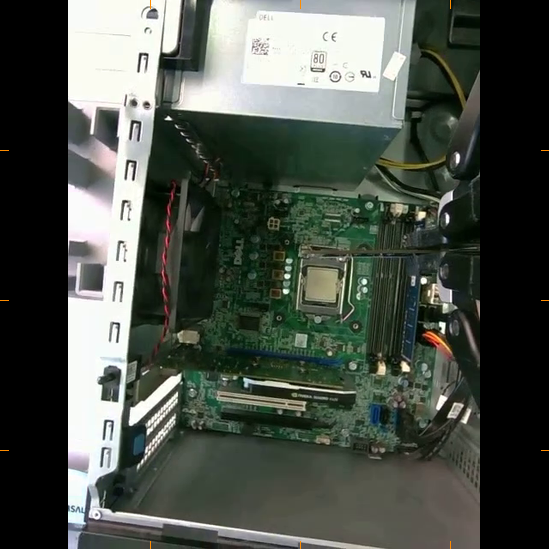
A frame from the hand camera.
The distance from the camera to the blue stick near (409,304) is 31 cm.
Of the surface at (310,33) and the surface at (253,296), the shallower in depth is the surface at (310,33).
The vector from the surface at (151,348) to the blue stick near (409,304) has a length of 23 cm.
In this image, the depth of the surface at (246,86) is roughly 19 cm.
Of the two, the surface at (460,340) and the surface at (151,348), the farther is the surface at (151,348).
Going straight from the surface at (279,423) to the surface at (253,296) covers 13 cm.
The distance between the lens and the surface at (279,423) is 33 cm.
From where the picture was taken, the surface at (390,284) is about 33 cm away.
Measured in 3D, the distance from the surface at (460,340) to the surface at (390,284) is 23 cm.
